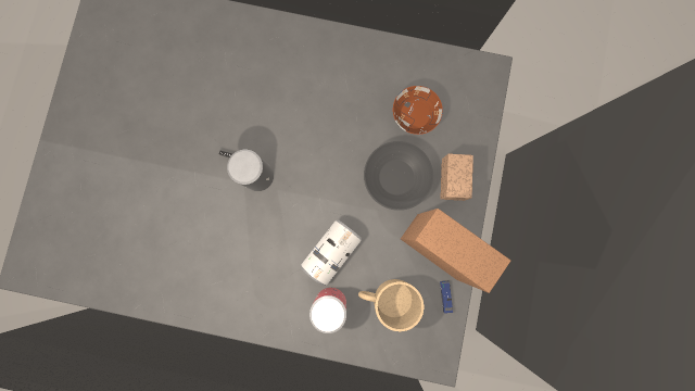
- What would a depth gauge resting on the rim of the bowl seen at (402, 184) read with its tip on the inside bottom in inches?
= 1
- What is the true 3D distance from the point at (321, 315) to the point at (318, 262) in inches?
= 4
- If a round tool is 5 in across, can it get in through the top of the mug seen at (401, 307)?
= no
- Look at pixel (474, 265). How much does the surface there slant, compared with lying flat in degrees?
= 0
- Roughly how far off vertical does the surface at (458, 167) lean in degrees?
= 90
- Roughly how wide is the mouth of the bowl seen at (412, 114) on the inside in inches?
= 4
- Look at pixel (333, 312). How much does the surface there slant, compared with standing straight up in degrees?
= 90
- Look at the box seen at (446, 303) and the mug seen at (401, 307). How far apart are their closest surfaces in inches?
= 2
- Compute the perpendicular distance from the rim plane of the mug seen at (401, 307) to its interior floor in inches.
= 3
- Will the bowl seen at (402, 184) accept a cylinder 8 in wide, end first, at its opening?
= no
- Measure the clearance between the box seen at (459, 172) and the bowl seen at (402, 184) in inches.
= 1
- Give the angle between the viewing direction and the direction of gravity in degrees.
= 6
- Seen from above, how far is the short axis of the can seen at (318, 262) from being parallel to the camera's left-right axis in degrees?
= 37
